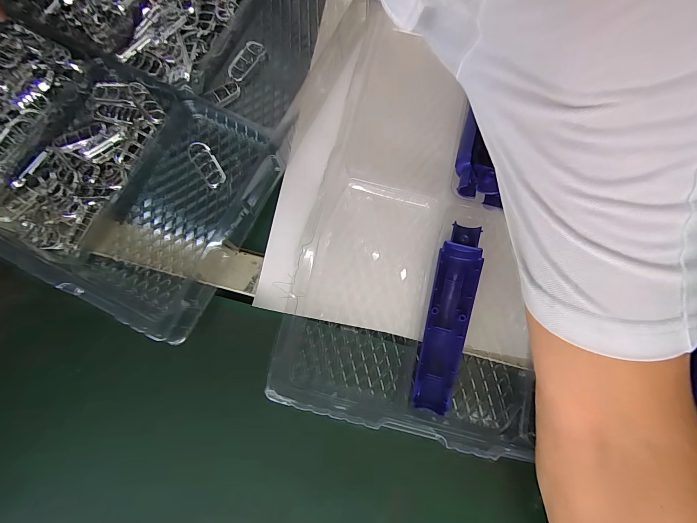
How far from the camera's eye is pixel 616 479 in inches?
7.47

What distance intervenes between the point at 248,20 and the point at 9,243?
32.7 cm

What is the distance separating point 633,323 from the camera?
16.6cm

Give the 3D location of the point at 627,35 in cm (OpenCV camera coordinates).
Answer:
(11.0, -8.9, 12.6)

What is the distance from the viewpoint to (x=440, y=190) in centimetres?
31.8

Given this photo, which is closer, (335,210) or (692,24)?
(692,24)

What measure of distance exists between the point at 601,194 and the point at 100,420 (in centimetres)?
75.5

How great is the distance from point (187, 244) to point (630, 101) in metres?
0.322

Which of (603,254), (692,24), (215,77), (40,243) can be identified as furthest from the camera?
(215,77)

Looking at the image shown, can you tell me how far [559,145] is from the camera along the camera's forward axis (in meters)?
0.170

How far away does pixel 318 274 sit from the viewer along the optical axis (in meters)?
0.299

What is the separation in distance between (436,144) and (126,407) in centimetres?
70.2

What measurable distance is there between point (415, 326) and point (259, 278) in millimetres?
155

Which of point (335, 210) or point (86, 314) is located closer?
point (335, 210)

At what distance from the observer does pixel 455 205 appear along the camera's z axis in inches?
12.40

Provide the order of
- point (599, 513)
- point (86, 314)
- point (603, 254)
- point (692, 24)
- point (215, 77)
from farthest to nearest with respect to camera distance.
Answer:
point (86, 314) > point (215, 77) > point (599, 513) > point (603, 254) > point (692, 24)

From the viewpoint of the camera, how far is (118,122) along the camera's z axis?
313 millimetres

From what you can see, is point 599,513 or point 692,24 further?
point 599,513

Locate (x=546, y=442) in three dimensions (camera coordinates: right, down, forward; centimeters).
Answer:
(14.2, 13.0, 22.6)

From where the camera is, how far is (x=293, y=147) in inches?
12.78

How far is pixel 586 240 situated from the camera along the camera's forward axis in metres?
0.170

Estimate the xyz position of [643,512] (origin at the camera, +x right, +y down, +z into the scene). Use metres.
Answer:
(0.171, 0.145, 0.183)

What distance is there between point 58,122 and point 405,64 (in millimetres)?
359
